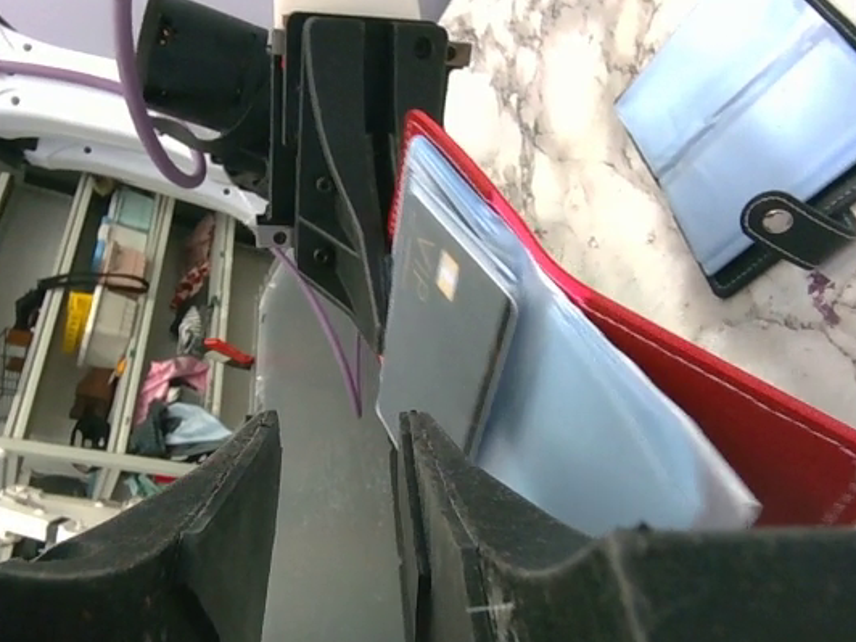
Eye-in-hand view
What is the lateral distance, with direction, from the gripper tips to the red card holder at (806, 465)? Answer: Right: 8.2 cm.
